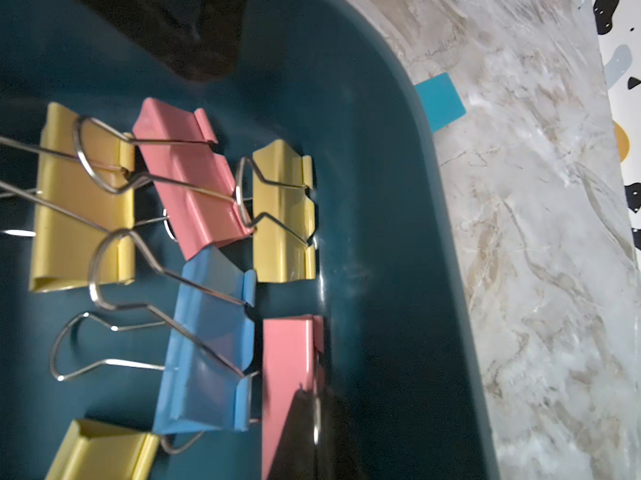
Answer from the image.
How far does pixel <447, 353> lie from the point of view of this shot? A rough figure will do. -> Roughly 9 centimeters from the viewpoint.
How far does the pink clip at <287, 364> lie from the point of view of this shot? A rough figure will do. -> Roughly 11 centimeters from the viewpoint.
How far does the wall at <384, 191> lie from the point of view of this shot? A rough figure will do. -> Roughly 11 centimeters from the viewpoint.
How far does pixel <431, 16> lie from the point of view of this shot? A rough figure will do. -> Roughly 21 centimeters from the viewpoint.
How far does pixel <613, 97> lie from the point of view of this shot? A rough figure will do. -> Roughly 33 centimeters from the viewpoint.
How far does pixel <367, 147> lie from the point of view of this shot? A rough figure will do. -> Roughly 11 centimeters from the viewpoint.
